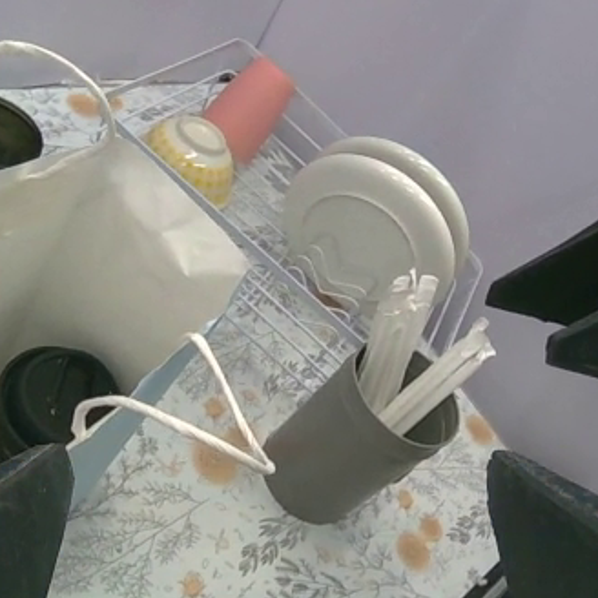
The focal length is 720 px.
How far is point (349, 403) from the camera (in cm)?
56.9
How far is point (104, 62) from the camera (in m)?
0.85
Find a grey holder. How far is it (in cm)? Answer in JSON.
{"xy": [336, 454], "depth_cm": 59.3}
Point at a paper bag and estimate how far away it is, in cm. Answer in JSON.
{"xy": [75, 248], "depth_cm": 43.9}
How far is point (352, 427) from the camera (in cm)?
57.1
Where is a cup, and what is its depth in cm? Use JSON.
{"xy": [250, 106], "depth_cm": 80.8}
